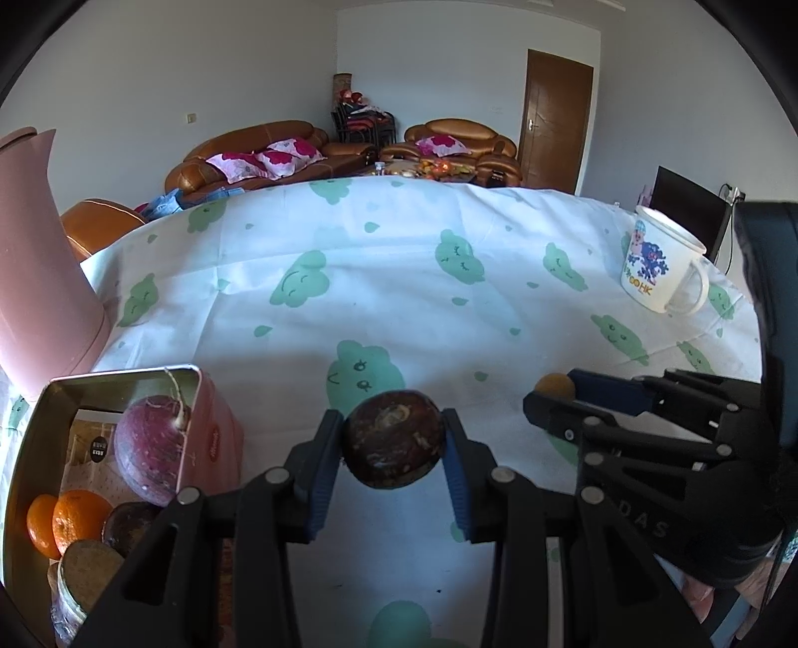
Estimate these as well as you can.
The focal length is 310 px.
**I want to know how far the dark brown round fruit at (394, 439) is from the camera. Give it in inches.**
about 3.8 in

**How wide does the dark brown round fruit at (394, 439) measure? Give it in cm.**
about 3.7 cm

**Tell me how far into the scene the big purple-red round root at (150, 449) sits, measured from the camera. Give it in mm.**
about 84 mm

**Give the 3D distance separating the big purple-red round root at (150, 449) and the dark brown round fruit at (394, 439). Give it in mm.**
about 95 mm

